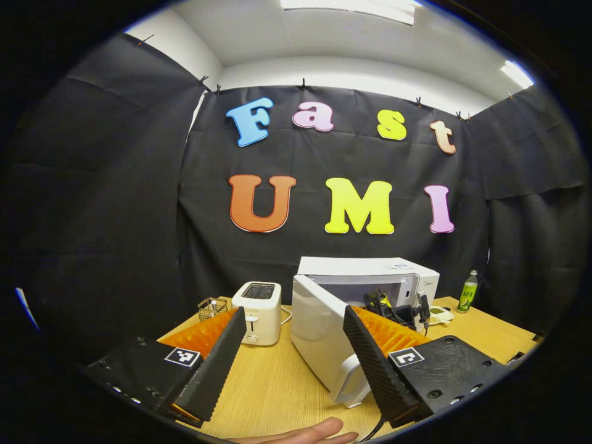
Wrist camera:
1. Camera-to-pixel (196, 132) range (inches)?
32.2 inches
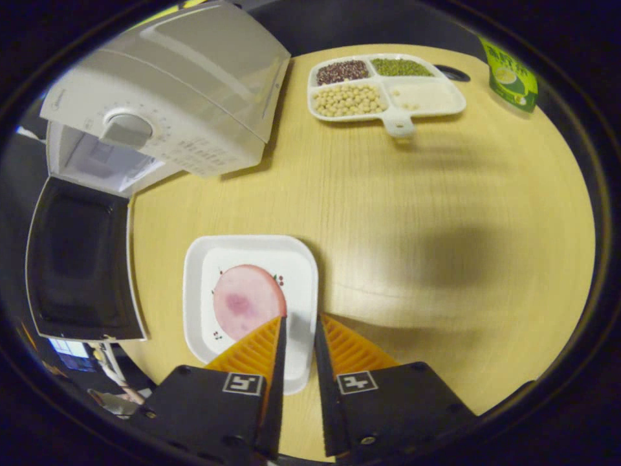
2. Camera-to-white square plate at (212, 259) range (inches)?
7.5 inches
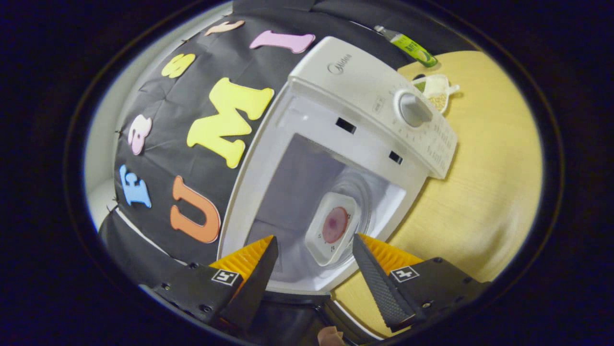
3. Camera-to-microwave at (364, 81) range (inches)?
4.0 inches
